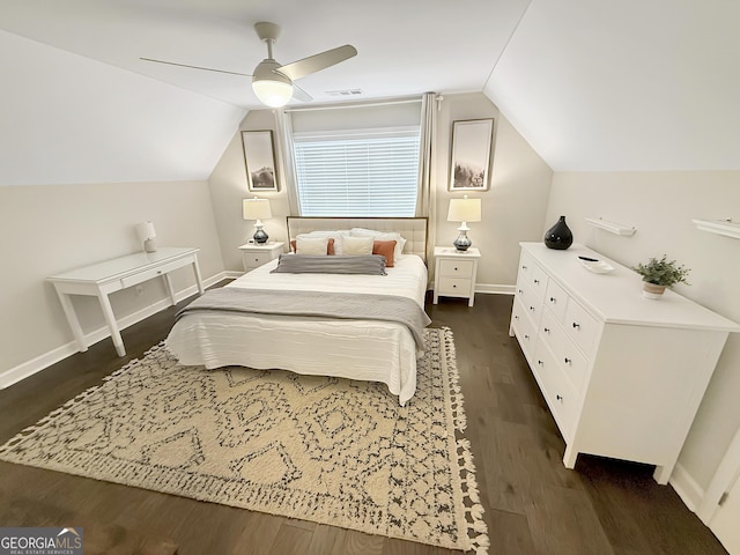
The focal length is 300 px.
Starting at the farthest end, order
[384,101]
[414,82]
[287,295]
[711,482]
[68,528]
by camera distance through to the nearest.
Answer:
[384,101]
[414,82]
[287,295]
[711,482]
[68,528]

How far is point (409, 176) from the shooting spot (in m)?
4.01

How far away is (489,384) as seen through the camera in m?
2.38

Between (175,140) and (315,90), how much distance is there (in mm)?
1787

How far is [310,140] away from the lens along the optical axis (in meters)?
4.14

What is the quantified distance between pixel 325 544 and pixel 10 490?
179 centimetres

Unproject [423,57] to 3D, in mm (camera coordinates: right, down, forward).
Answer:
(456, -1866, 2504)

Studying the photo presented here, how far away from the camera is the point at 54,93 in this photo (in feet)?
7.36

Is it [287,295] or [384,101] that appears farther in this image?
[384,101]

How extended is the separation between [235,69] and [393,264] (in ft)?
8.00

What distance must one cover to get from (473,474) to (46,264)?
387 centimetres

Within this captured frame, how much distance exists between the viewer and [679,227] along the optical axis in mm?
1682

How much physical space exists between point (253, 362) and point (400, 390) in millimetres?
1241

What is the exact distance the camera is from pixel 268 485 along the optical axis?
5.36ft

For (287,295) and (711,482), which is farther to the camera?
(287,295)

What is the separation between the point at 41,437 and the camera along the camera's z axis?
195cm

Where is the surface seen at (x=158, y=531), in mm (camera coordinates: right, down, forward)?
(-1029, 1237, 1440)

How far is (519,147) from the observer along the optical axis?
3.57m

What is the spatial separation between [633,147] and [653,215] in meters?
0.46

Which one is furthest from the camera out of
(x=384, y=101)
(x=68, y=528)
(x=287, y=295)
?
(x=384, y=101)

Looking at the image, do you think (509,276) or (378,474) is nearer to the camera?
(378,474)

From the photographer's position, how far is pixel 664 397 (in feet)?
4.69

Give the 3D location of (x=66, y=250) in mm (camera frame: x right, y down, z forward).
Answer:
(-2915, -261, 2838)
